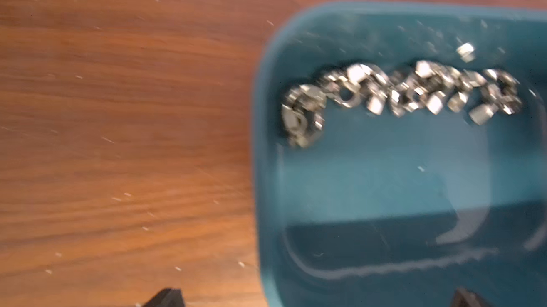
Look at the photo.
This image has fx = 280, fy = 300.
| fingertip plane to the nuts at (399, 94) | 13.1 cm |
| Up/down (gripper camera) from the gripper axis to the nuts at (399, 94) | up |
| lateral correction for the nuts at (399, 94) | right |
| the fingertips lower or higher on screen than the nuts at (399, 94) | lower |
